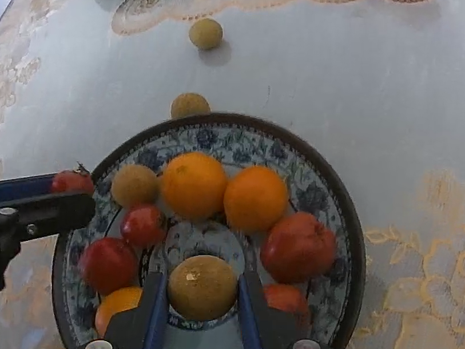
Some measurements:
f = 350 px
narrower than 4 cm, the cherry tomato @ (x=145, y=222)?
yep
